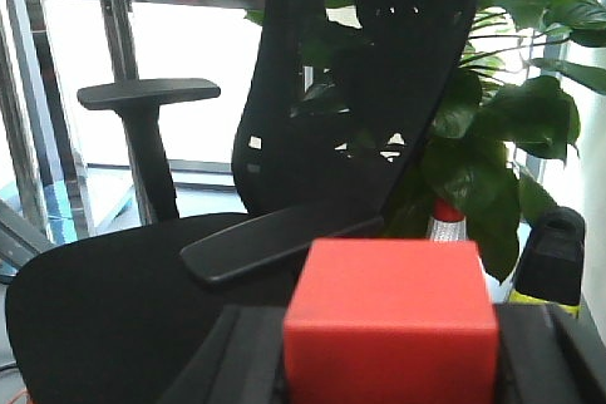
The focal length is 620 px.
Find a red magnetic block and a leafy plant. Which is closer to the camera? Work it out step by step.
Red magnetic block: at (390, 368), depth ≈ 8.6 cm
Leafy plant: at (522, 111), depth ≈ 106.9 cm
Comparison: 8.6 < 106.9
Closer to the camera: red magnetic block
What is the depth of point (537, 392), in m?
0.080
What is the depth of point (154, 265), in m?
0.992
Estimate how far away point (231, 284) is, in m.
0.627
